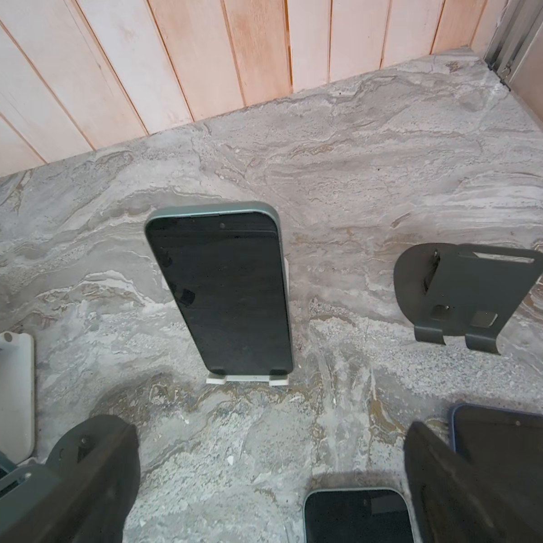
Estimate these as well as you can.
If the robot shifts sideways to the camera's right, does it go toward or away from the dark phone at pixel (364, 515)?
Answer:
toward
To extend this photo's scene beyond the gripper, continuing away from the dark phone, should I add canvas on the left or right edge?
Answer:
left
